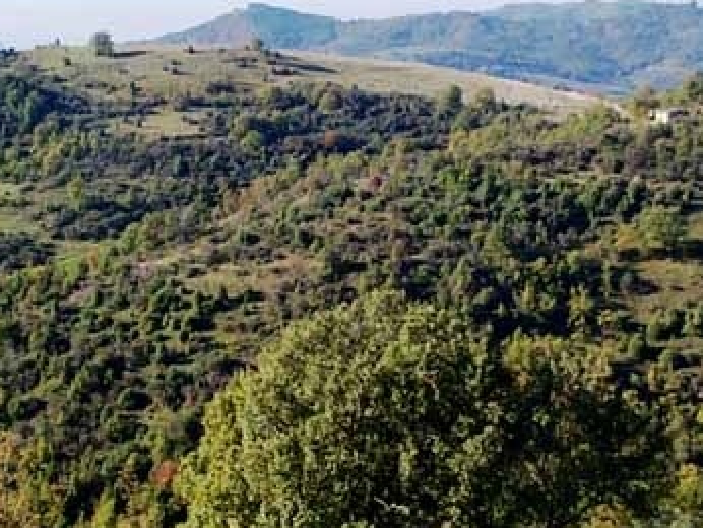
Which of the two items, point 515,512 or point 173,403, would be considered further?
point 173,403

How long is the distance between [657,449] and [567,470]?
305 centimetres

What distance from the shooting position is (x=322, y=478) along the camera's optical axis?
85.3ft

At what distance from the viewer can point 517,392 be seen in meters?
28.0

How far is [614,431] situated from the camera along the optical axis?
28.1 meters

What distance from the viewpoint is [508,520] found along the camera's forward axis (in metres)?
26.6

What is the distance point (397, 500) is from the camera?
2623cm

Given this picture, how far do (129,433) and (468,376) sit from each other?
54700 millimetres

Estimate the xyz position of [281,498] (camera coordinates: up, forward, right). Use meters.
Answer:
(-6.18, 25.75, -1.86)

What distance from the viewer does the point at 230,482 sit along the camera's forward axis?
27.8m

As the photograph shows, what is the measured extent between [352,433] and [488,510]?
4.11 metres

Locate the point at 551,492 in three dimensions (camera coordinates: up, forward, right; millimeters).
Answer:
(-6305, 27198, 5485)

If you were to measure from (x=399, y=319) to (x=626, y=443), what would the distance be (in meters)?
7.46

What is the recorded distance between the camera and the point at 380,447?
26.7 metres

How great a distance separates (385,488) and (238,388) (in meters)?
8.36

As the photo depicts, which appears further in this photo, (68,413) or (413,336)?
(68,413)

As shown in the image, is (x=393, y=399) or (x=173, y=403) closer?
(x=393, y=399)

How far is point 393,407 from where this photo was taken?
1063 inches

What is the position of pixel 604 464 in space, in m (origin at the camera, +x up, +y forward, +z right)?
(-5.64, 27.78, 7.09)

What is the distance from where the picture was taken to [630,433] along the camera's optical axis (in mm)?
28180

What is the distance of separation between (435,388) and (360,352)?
95.5 inches
